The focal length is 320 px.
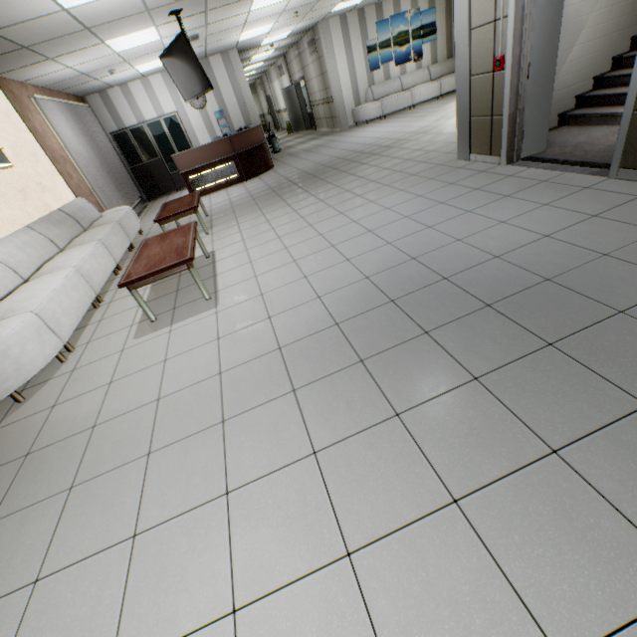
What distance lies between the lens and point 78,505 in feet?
6.15

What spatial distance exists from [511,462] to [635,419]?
589 millimetres

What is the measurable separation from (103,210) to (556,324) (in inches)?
373

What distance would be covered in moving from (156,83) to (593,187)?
40.2 ft

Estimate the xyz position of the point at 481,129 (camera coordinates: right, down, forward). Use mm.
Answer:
(2369, -2746, 4637)

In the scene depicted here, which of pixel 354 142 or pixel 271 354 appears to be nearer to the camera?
pixel 271 354

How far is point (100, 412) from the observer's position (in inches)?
99.1

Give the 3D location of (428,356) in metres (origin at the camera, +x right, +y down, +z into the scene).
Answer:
(0.71, 0.25, 2.05)

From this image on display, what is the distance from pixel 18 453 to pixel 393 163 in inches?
265

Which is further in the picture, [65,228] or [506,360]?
[65,228]

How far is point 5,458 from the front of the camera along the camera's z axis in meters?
2.39

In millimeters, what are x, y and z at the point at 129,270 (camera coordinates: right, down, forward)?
(-2075, -531, 3504)

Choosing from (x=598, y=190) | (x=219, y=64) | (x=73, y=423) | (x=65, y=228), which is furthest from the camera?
(x=219, y=64)

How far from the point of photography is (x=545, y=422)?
4.99ft

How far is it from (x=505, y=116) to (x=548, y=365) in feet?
12.9

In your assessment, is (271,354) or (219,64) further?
(219,64)

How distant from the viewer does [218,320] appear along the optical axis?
3.17 metres

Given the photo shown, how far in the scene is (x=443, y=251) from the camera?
10.0 ft

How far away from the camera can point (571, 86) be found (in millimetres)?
5023

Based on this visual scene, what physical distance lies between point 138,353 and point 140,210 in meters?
9.14

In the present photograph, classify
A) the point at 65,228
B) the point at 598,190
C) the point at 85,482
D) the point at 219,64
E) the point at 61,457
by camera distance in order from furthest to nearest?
the point at 219,64
the point at 65,228
the point at 598,190
the point at 61,457
the point at 85,482

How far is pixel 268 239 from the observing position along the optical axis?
471 cm

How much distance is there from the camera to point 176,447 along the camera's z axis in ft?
6.63
